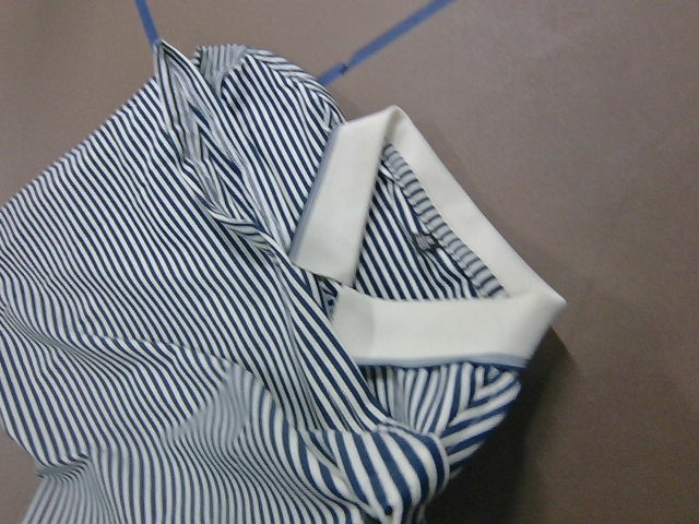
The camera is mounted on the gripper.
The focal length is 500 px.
Operator: To move the collar off the picture by the shortest route, should it be slid left or right?
Robot: right
Operator: Turn this picture through a half turn: is the collar then on the left or right of it?
Robot: left
